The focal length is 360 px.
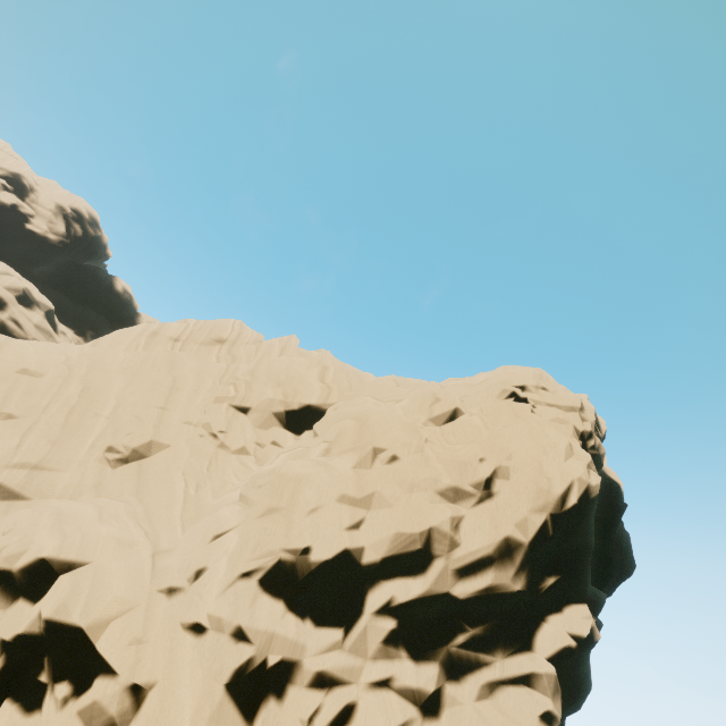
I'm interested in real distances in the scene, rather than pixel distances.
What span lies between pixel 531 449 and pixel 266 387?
1399 centimetres

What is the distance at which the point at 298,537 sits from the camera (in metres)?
10.4

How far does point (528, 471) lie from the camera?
1239cm

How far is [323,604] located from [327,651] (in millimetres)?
1106

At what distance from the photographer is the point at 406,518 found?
10.8m

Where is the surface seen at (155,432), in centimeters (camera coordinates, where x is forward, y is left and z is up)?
(1703, 971, -327)

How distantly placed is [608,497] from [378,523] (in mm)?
15655

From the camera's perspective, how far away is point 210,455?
56.1 feet

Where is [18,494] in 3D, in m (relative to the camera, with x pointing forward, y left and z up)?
(12.36, 11.72, -4.46)

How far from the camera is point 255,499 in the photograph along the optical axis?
11.8 m

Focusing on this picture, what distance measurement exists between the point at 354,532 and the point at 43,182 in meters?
102

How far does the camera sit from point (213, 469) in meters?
16.4

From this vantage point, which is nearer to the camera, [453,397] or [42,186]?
[453,397]

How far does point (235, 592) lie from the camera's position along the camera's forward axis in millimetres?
9711

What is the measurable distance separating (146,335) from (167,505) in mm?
17604

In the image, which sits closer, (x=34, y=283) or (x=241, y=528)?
(x=241, y=528)

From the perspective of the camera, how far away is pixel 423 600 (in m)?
10.2

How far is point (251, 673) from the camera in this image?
8.96 m

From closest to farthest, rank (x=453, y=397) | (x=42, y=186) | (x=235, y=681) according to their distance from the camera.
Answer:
1. (x=235, y=681)
2. (x=453, y=397)
3. (x=42, y=186)

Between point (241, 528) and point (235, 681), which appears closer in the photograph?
point (235, 681)

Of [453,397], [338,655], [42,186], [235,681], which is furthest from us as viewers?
[42,186]

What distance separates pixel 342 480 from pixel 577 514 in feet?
25.5

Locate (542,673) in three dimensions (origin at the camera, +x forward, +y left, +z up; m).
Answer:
(10.07, -4.99, -8.61)
